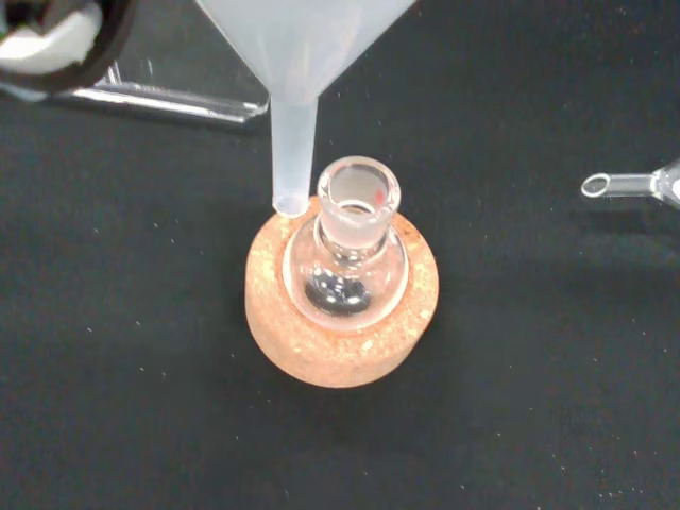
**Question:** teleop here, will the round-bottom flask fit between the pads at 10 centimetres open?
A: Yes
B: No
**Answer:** A

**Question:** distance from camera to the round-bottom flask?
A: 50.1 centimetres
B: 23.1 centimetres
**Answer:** B

